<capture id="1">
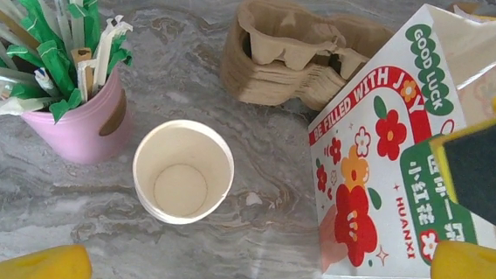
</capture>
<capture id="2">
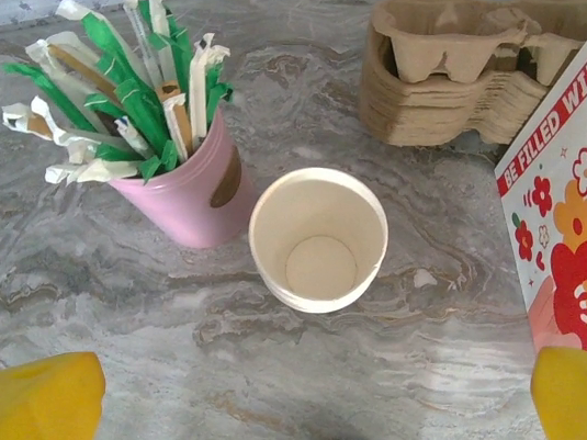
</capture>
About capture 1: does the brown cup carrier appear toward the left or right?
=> right
